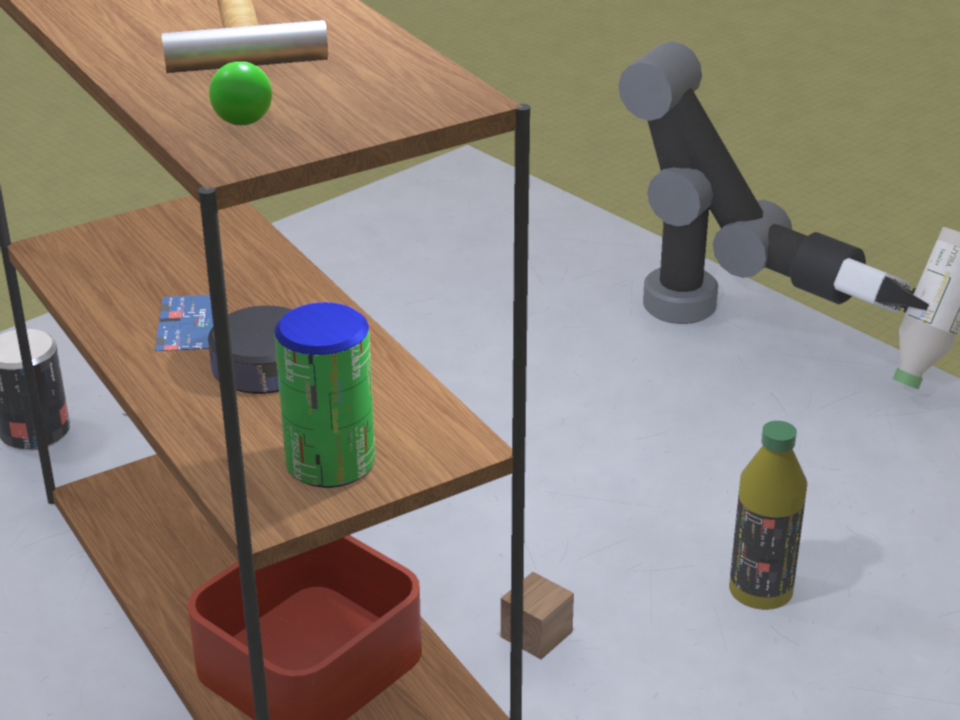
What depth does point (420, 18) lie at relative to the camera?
4488 mm

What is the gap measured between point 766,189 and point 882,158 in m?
0.325

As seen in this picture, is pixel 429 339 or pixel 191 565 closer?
pixel 191 565

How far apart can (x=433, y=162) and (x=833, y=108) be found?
194.9cm

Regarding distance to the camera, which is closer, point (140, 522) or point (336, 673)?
point (336, 673)

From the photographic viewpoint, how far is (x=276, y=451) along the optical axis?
48.36 inches

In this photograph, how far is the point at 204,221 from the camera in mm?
981

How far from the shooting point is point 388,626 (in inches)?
54.35

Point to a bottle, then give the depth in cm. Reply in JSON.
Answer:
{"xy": [769, 522], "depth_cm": 146.3}

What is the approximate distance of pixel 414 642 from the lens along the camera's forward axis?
4.667ft

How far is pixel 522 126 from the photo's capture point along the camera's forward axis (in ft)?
3.520

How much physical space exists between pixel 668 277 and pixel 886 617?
1.828ft

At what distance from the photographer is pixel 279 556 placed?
1144 millimetres

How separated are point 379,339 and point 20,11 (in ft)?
1.246

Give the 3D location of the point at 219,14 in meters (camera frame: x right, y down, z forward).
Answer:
(-0.192, -0.254, 1.210)

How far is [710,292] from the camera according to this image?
193.3 cm

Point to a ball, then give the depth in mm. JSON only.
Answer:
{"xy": [240, 93], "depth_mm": 1022}

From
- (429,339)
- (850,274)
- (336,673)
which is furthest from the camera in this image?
(429,339)

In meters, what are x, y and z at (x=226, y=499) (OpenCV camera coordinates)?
(-0.182, 0.100, 1.180)
